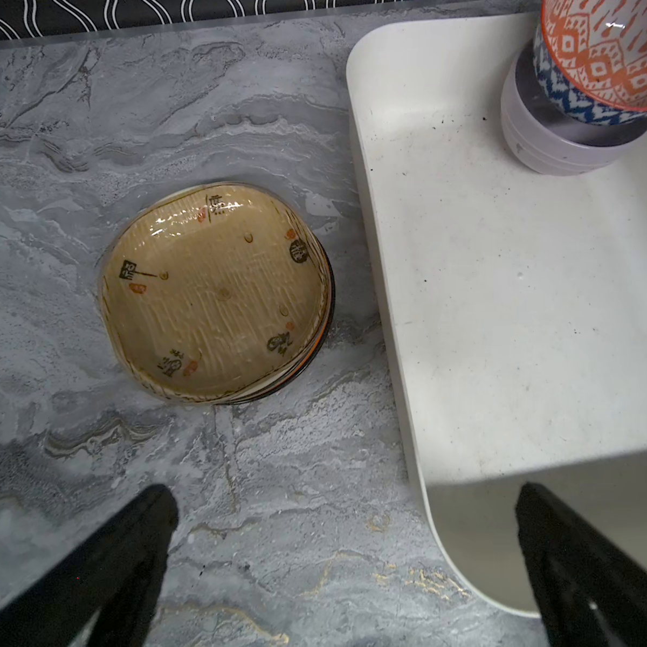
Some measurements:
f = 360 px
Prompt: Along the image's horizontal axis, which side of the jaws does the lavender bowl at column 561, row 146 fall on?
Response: right

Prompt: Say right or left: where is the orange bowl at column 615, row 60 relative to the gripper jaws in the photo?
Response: right

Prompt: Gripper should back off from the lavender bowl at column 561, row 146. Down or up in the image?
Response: down

